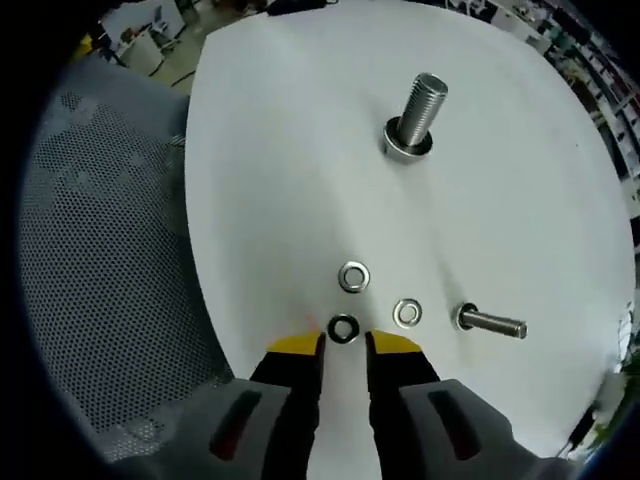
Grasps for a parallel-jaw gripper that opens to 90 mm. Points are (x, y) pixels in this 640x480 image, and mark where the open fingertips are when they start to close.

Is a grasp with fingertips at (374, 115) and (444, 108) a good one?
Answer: Yes

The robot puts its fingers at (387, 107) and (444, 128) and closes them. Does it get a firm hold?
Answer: Yes

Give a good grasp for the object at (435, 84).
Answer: [[386, 104], [445, 134]]

